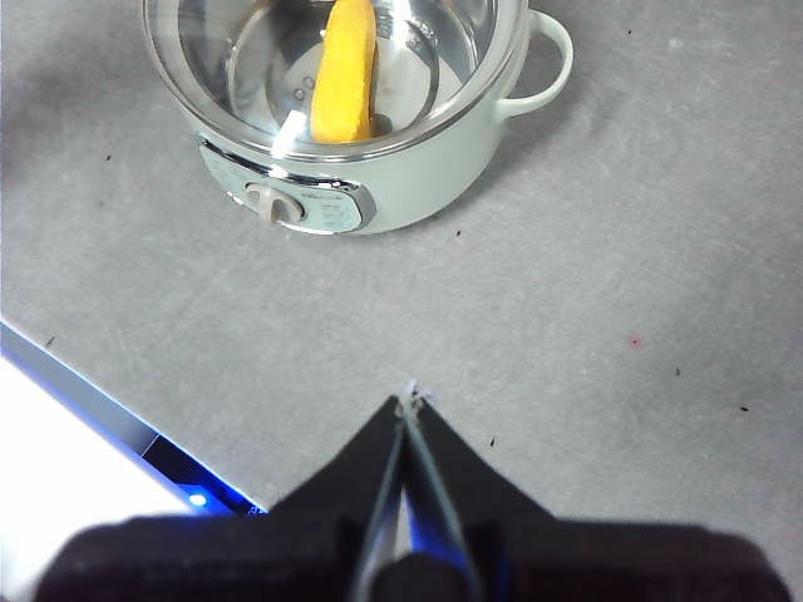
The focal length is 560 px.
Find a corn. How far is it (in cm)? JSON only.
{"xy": [345, 70], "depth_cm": 38.6}
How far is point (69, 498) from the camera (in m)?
0.417
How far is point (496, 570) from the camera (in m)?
0.060
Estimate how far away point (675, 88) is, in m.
0.479
